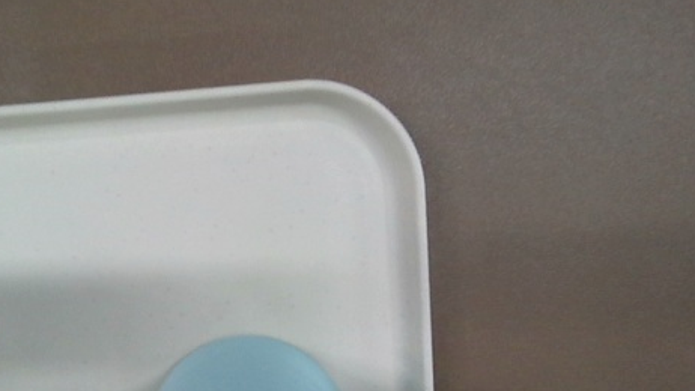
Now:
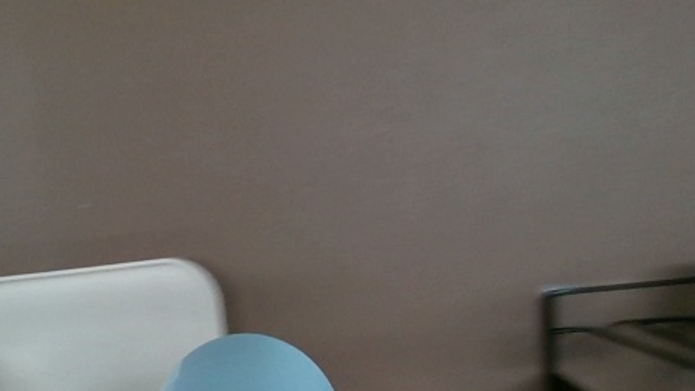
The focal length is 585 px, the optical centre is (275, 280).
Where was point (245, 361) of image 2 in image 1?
moved
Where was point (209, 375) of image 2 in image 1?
moved
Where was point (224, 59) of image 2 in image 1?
out of view
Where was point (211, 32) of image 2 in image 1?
out of view
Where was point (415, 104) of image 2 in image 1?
out of view
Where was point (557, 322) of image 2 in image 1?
out of view
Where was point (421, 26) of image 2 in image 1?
out of view
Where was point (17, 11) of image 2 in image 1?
out of view
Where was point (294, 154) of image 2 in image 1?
out of view
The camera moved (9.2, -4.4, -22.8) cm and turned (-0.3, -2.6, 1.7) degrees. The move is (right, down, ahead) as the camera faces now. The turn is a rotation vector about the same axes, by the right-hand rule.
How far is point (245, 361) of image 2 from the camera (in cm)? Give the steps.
Same point in image 1: it moved, so can't triangulate
Depth by eye ≈ 18.3 cm
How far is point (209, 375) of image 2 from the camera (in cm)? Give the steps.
Same point in image 1: it moved, so can't triangulate
Depth by eye ≈ 17.7 cm
